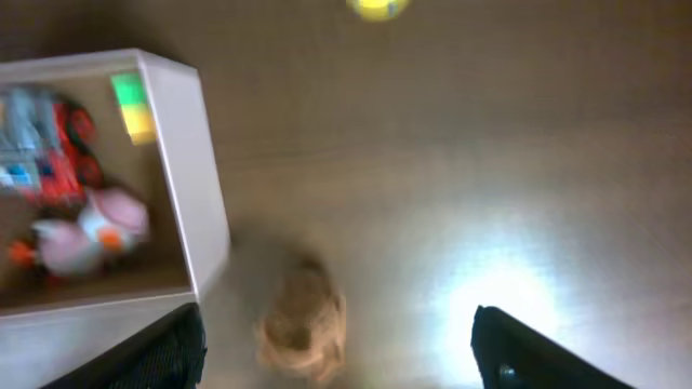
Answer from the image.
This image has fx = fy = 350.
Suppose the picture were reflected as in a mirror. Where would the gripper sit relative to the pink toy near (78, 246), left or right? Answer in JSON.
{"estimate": "left"}

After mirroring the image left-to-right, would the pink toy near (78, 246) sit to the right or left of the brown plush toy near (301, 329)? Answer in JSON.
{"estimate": "right"}

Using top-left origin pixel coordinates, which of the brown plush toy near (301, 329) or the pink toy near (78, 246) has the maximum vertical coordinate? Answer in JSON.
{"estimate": "the brown plush toy"}

